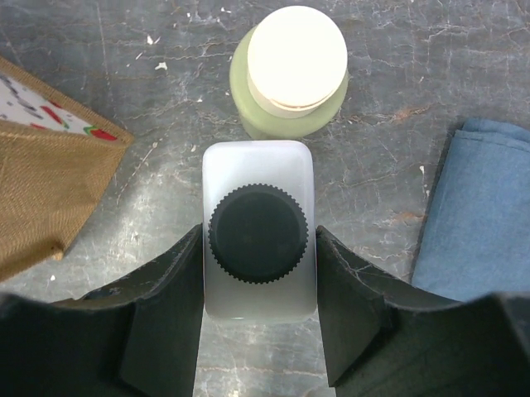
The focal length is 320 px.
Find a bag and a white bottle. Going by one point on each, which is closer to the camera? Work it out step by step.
Bag: pixel (61, 152), depth ≈ 21.2 cm
White bottle: pixel (258, 185), depth ≈ 11.3 cm
Compare the depths: 11.3 < 21.2
Closer to the camera: white bottle
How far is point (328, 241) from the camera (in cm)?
12.0
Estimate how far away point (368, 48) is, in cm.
30.2
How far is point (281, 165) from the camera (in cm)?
12.2
